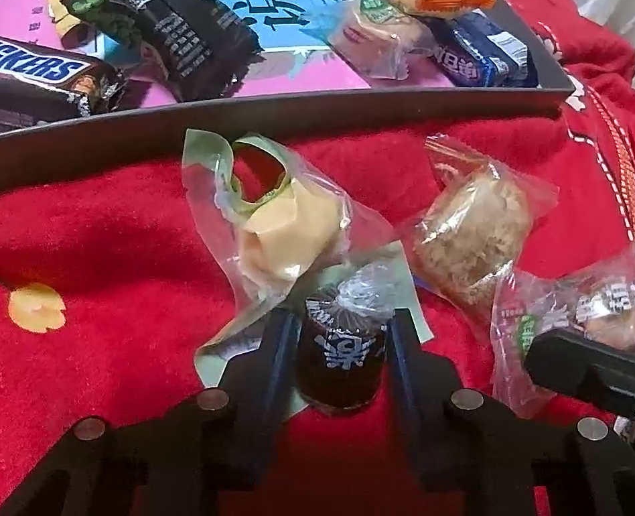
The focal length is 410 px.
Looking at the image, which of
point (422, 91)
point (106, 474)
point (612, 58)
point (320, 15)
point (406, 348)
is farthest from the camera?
point (612, 58)

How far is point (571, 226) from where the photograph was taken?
0.180m

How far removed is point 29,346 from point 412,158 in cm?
14.4

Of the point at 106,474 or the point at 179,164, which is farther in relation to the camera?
the point at 179,164

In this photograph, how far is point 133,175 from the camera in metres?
0.105

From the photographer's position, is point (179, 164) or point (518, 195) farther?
point (518, 195)

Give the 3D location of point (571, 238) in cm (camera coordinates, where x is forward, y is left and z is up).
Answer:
(17.7, -12.5, 0.7)

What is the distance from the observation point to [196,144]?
10.6cm

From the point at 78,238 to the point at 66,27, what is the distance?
0.315 feet

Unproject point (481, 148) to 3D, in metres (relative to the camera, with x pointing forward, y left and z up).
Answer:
(0.165, -0.071, 0.047)

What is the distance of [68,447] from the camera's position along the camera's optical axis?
2.50 inches

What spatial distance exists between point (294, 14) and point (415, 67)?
0.066 m

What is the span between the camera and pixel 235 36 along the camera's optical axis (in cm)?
13.5

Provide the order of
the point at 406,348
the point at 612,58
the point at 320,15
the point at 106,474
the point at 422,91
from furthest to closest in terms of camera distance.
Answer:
the point at 612,58 → the point at 320,15 → the point at 422,91 → the point at 406,348 → the point at 106,474

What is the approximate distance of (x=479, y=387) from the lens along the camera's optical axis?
0.451ft

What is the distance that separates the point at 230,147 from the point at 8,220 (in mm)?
67

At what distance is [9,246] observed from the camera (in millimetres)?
90

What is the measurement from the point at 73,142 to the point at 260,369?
0.075m

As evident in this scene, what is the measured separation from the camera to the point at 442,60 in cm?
18.8

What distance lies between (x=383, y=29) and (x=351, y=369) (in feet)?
0.442

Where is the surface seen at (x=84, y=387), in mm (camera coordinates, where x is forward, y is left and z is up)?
(96, 63, -36)

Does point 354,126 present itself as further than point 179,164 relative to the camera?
Yes

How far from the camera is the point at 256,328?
116 mm
